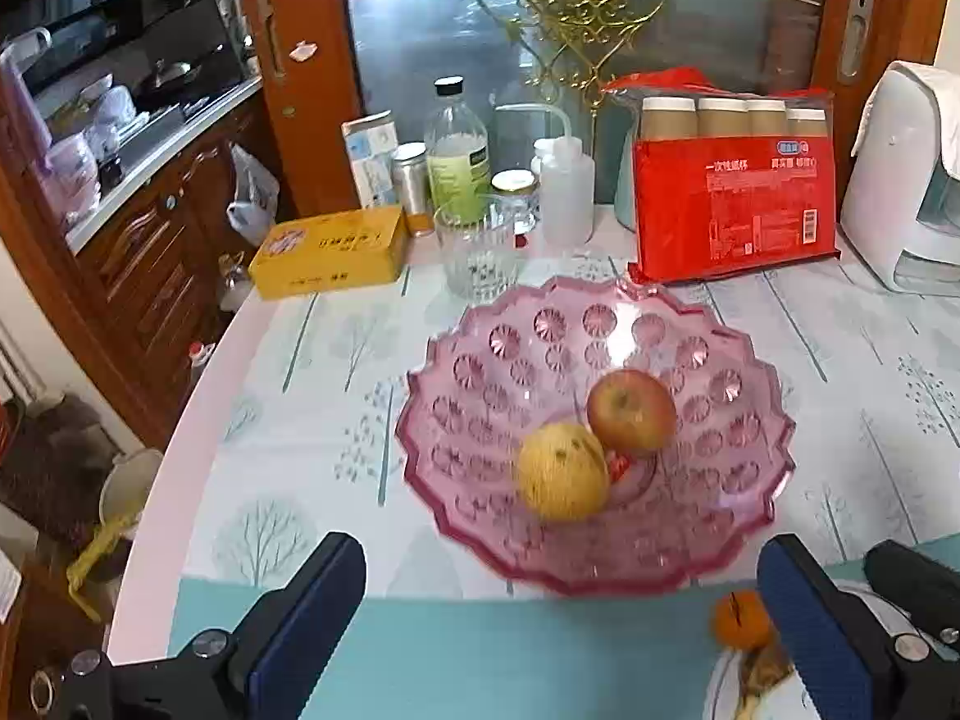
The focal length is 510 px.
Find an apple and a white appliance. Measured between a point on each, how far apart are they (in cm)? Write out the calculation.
Apple: at (629, 404), depth ≈ 35.9 cm
White appliance: at (934, 234), depth ≈ 45.2 cm
Difference across the image ≈ 44.6 cm
Depth difference = 45.2 − 35.9 = 9.3 cm
Straight-line distance = √(difference across the image² + depth difference²) = √(44.6² + 9.3²) = 45.6 cm
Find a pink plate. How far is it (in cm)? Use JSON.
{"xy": [519, 364], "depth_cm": 42.2}
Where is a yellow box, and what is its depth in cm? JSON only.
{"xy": [346, 249], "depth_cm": 50.9}
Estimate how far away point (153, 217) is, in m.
1.019
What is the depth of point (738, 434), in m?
0.360
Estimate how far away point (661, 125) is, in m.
0.433
